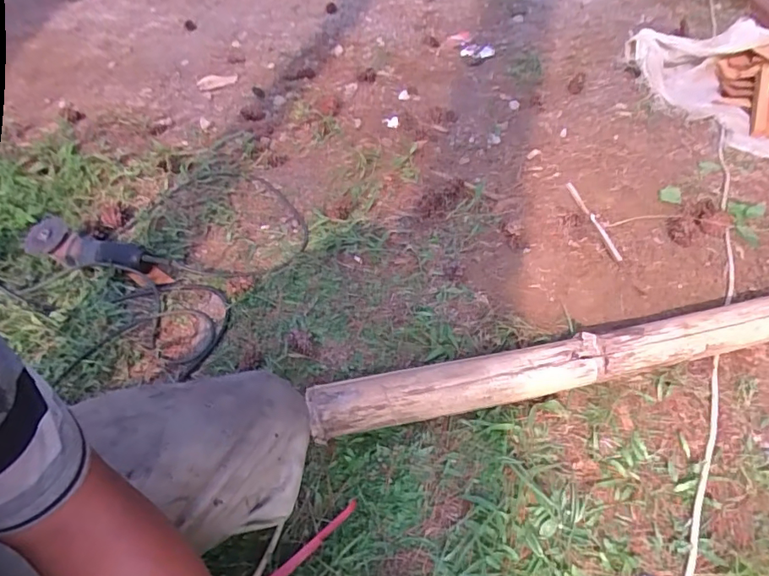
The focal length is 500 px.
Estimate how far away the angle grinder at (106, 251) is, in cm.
105.3
